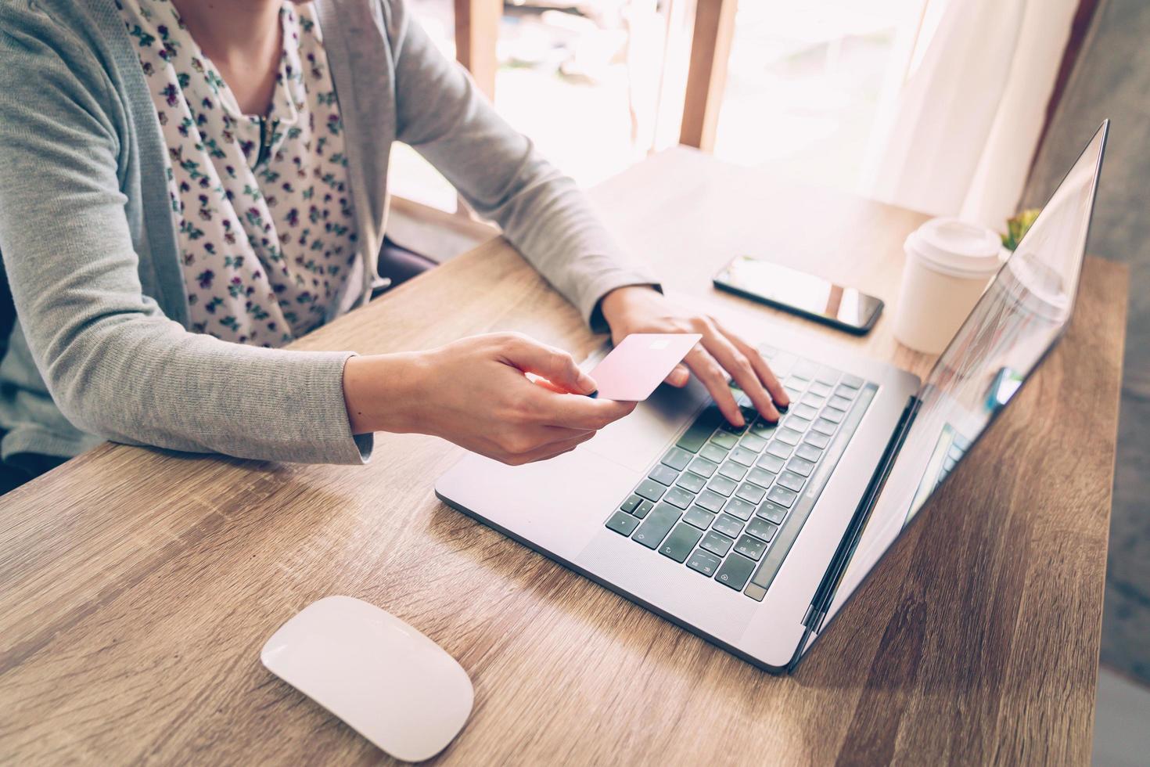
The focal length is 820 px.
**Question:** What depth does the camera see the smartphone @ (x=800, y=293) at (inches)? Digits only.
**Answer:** 29.7

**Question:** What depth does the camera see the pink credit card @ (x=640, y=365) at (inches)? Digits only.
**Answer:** 20.4

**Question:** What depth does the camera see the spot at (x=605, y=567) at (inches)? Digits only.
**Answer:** 18.4

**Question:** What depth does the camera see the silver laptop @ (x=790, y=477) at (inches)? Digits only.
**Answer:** 21.2

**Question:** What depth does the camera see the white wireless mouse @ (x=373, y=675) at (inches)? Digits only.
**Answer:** 15.6

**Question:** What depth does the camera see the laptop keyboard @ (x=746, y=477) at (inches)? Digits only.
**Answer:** 21.0

